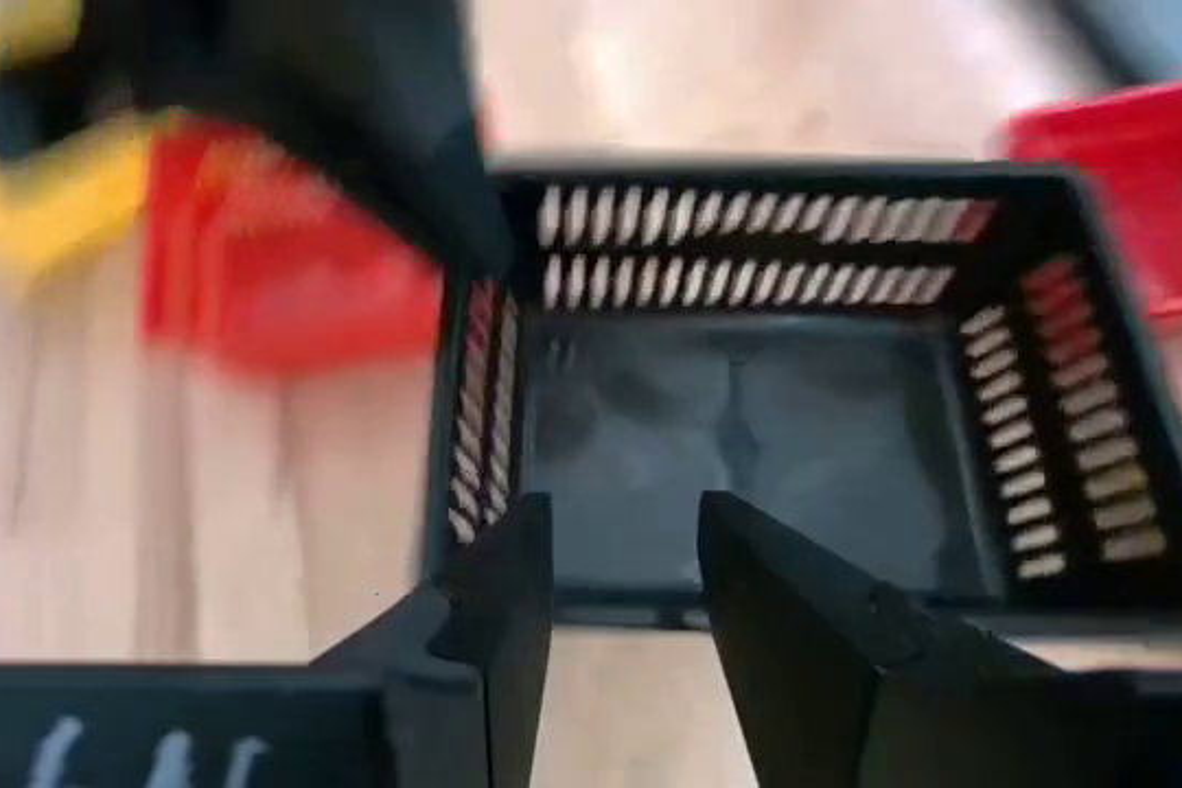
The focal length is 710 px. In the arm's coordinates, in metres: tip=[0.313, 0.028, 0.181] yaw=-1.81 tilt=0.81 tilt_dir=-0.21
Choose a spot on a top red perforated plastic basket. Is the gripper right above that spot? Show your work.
Top red perforated plastic basket: pixel (1159, 141)
Where the gripper would land: (598, 662)
Error right in the image ≈ 0.293 m
Error up in the image ≈ 0.246 m
Image right, in the arm's axes = (cos(yaw), sin(yaw)) = (cos(-1.81), sin(-1.81)) = (-0.237, -0.972)
Image up, in the arm's axes = (-sin(yaw), cos(yaw)) = (0.972, -0.237)
Move = error right × image right + error up × image up = 0.293 × (-0.237, -0.972) + 0.246 × (0.972, -0.237) = (0.170, -0.343) m
Goal = tip + move = (0.313, 0.028) + (0.170, -0.343) = (0.483, -0.315) m
Length of the move = √(0.170² + (-0.343)²) = 0.383 m
Lined up (within 0.02 m)? 0.383 ≥ 0.02, so no
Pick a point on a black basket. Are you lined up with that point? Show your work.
Black basket: pixel (839, 340)
Where the gripper would land: (598, 662)
Error right in the image ≈ 0.076 m
Error up in the image ≈ 0.082 m
Image right, in the arm's axes = (cos(yaw), sin(yaw)) = (cos(-1.81), sin(-1.81)) = (-0.237, -0.972)
Image up, in the arm's axes = (-sin(yaw), cos(yaw)) = (0.972, -0.237)
Move = error right × image right + error up × image up = 0.076 × (-0.237, -0.972) + 0.082 × (0.972, -0.237) = (0.062, -0.093) m
Goal = tip + move = (0.313, 0.028) + (0.062, -0.093) = (0.375, -0.065) m
Length of the move = √(0.062² + (-0.093)²) = 0.112 m
Lined up (within 0.02 m)? 0.112 ≥ 0.02, so no
